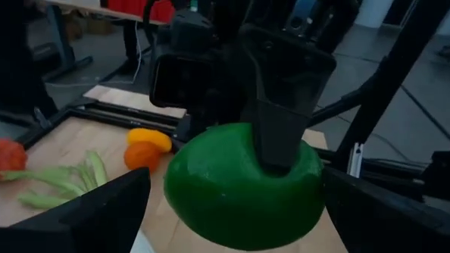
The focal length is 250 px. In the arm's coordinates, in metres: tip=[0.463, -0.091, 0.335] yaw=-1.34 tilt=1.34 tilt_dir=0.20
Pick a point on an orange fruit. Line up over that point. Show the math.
Orange fruit: pixel (142, 152)
Where the gripper would land: (240, 181)
Gap right in the image ≈ -0.134 m
Gap up in the image ≈ 0.336 m
Image right, in the arm's axes = (cos(yaw), sin(yaw)) = (cos(-1.34), sin(-1.34)) = (0.229, -0.973)
Image up, in the arm's axes = (-sin(yaw), cos(yaw)) = (0.973, 0.229)
Move = gap right × image right + gap up × image up = -0.134 × (0.229, -0.973) + 0.336 × (0.973, 0.229) = (0.296, 0.207) m
New position = tip + move = (0.463, -0.091) + (0.296, 0.207) = (0.759, 0.116) m
Length of the move = √(0.296² + 0.207²) = 0.361 m
Lined up already (within 0.02 m)? 0.361 ≥ 0.02, so no
